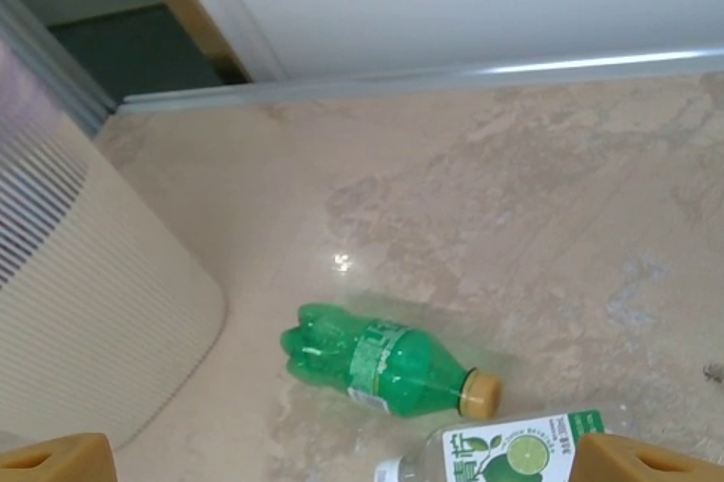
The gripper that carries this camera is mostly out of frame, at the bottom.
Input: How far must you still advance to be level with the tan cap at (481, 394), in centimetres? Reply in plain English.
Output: Along the tool axis, the tan cap at (481, 394) sits beyond the tool tip by 21.7 cm.
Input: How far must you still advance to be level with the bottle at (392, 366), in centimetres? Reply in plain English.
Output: Along the tool axis, the bottle at (392, 366) sits beyond the tool tip by 24.0 cm.
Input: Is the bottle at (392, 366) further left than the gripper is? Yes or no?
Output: No.
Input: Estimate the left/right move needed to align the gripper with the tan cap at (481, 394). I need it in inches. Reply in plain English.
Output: Taken left-right from the claw, the tan cap at (481, 394) is located 3.4 in right.
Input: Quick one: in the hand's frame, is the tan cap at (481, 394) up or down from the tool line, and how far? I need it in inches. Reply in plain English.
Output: The TCP, moving up or down in the gripper's own frame to center on the tan cap at (481, 394), needs to go 6.7 in down.
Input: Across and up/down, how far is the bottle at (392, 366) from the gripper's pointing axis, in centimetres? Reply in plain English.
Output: In the tool frame, pointing the fingers straight at the bottle at (392, 366) calls for a shift of 3.2 cm right and 16.8 cm down.
